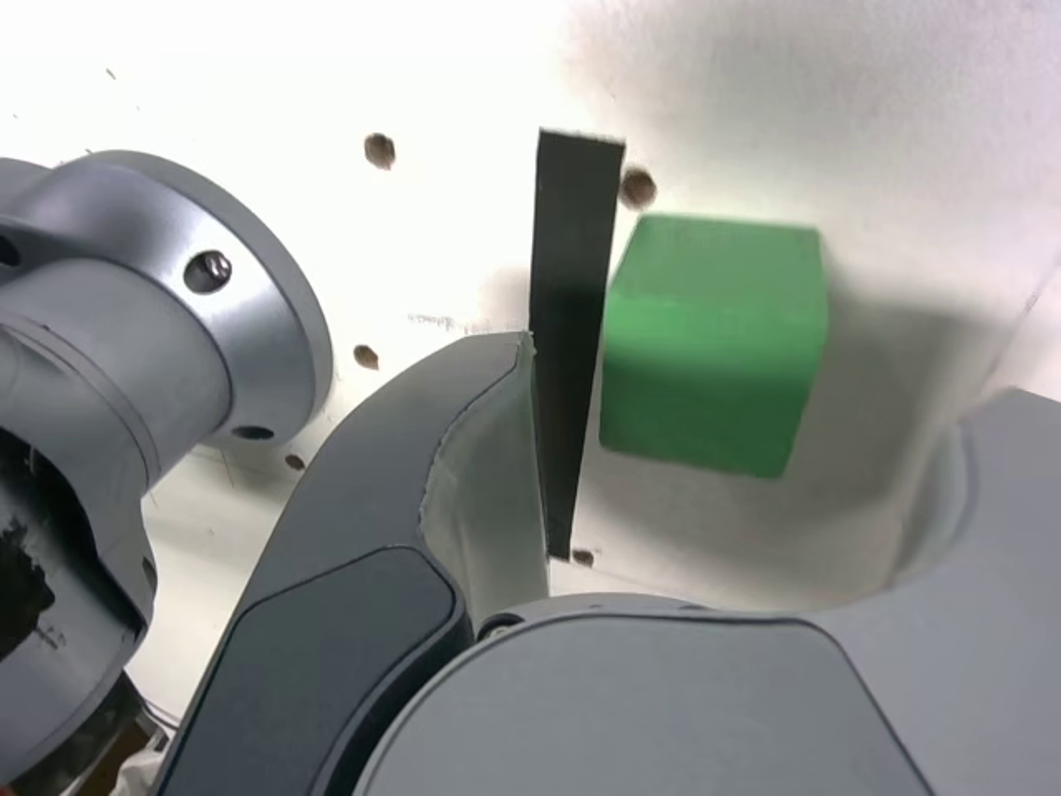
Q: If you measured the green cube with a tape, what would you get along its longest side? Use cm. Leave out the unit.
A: 5.5
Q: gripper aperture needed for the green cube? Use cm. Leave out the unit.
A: 3.9
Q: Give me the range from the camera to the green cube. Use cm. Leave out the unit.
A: 11.6
